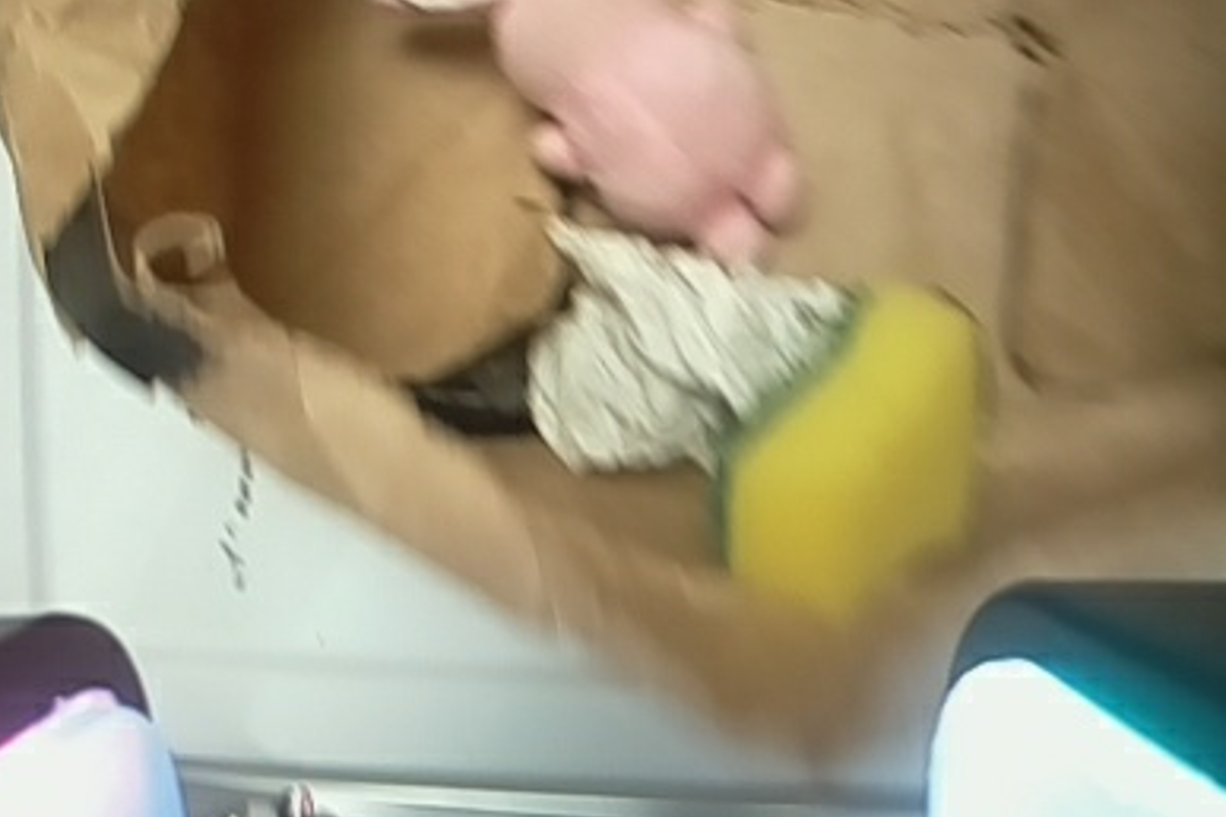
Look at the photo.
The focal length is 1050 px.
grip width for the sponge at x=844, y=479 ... 3.9cm
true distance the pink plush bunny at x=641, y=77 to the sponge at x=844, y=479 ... 8.8cm
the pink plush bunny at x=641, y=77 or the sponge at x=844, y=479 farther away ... the pink plush bunny
